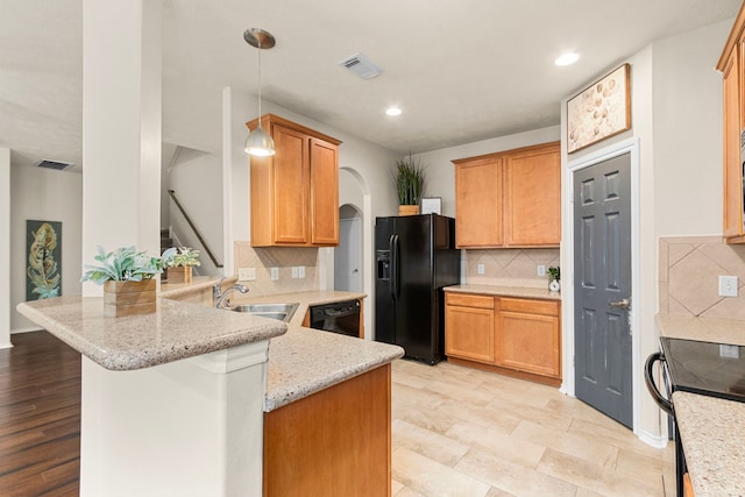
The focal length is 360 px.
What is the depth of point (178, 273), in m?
2.41
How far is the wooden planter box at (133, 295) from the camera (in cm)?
106.8
